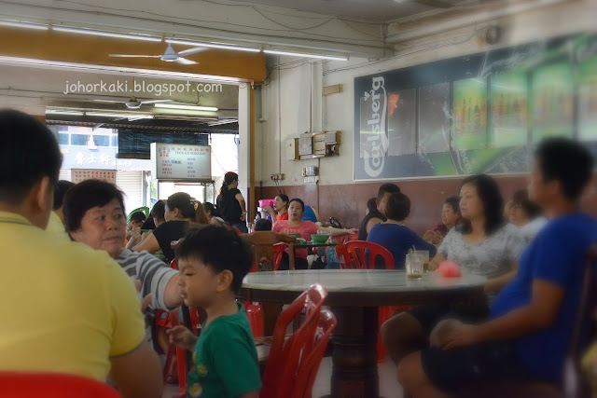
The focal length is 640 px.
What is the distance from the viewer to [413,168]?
700 centimetres

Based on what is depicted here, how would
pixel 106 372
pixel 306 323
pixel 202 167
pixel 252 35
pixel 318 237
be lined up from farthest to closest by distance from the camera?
pixel 202 167
pixel 252 35
pixel 318 237
pixel 306 323
pixel 106 372

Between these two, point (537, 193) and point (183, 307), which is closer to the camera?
point (537, 193)

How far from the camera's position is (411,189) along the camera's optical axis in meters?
7.04

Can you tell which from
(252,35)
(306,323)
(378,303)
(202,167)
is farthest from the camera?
(202,167)

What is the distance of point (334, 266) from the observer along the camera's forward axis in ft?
18.1

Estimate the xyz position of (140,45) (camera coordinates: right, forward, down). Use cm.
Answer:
(-188, 758, -183)

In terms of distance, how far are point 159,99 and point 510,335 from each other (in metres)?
10.5

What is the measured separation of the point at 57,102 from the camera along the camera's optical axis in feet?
34.3

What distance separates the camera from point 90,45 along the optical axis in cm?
738

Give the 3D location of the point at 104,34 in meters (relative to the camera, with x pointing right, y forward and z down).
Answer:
(-1.96, 6.48, -1.67)

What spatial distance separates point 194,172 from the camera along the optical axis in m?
10.4

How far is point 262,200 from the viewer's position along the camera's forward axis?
8844 millimetres

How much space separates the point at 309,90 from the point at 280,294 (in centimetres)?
660

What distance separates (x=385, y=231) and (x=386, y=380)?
2.85 ft

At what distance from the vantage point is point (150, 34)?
6691 millimetres

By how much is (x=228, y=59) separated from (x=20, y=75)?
11.9 feet

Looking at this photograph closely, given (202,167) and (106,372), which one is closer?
(106,372)

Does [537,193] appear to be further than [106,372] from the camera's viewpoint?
No

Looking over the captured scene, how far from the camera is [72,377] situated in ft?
2.23

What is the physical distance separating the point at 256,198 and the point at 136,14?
11.7ft

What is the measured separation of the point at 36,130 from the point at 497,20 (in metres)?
0.72

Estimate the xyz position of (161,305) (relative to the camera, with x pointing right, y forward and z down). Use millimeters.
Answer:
(-403, 1883, 314)
